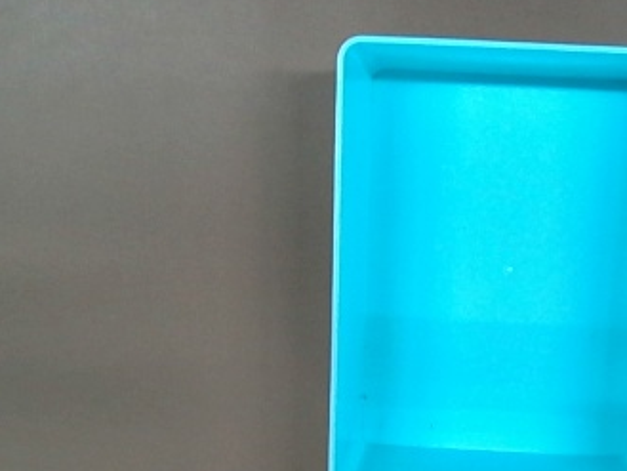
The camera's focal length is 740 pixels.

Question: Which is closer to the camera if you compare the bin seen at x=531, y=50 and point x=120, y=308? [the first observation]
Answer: bin seen at x=531, y=50

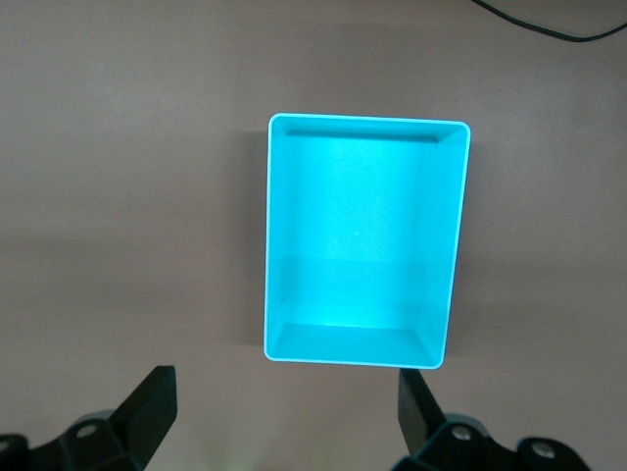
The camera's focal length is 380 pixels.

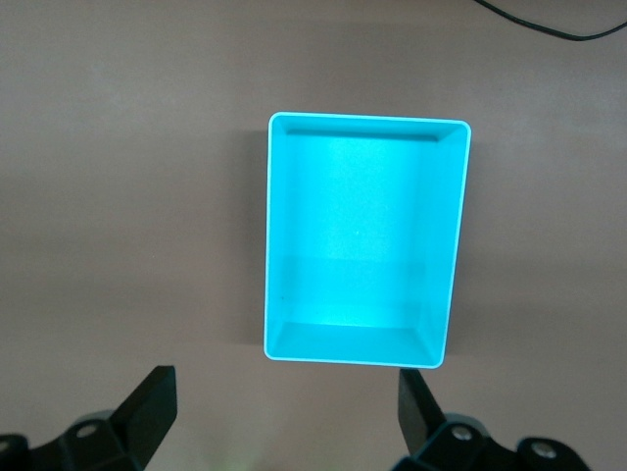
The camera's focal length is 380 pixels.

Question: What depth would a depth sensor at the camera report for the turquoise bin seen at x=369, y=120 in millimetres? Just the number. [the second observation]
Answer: 434

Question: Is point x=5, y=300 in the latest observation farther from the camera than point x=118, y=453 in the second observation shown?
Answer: Yes

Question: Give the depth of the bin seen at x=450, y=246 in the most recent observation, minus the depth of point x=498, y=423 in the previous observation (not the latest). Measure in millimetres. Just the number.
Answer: -134

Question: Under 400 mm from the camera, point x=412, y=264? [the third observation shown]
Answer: No

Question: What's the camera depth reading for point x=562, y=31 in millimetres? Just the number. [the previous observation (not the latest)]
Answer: 508

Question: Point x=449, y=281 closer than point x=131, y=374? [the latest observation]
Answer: Yes

